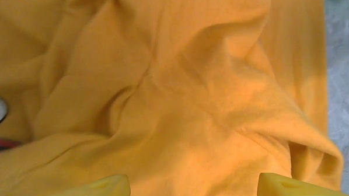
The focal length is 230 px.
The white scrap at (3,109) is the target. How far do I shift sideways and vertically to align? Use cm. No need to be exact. left: 11 centimetres / up: 1 centimetre
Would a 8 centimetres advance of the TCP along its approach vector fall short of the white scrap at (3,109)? no
